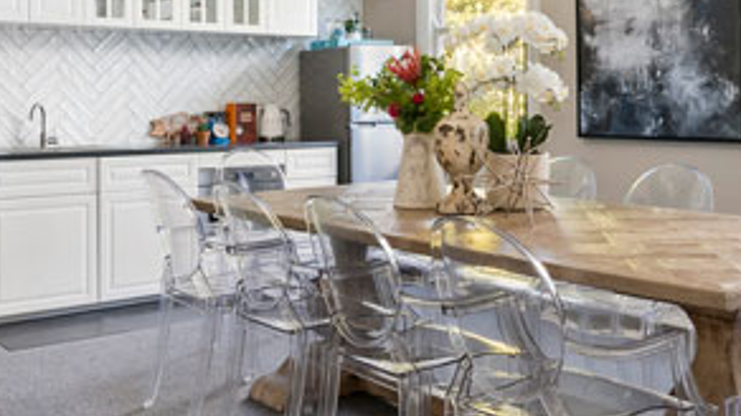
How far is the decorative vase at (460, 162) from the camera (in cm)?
327.9
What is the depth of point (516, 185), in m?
3.34
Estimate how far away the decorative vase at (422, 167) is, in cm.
352.3
